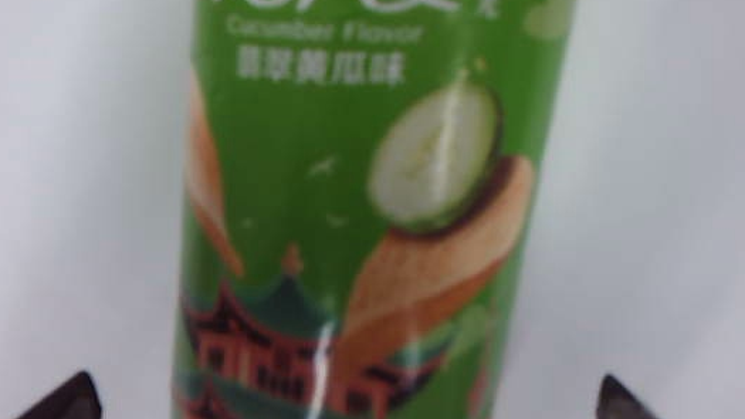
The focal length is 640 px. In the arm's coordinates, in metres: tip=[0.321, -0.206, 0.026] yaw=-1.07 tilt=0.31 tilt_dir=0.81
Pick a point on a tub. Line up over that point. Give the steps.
Tub: at (368, 124)
Spot straight below the gripper: (353, 366)
Gap right in the picture ≈ 0.002 m
Gap up in the picture ≈ 0.039 m
Picture right, in the arm's axes = (cos(yaw), sin(yaw)) = (cos(-1.07), sin(-1.07)) = (0.480, -0.877)
Picture up, in the arm's axes = (-sin(yaw), cos(yaw)) = (0.877, 0.480)
Move = gap right × picture right + gap up × picture up = 0.002 × (0.480, -0.877) + 0.039 × (0.877, 0.480) = (0.035, 0.017) m
New position = tip + move = (0.321, -0.206) + (0.035, 0.017) = (0.356, -0.189) m
Length of the move = √(0.035² + 0.017²) = 0.039 m
Lined up already (within 0.02 m)? 0.039 ≥ 0.02, so no
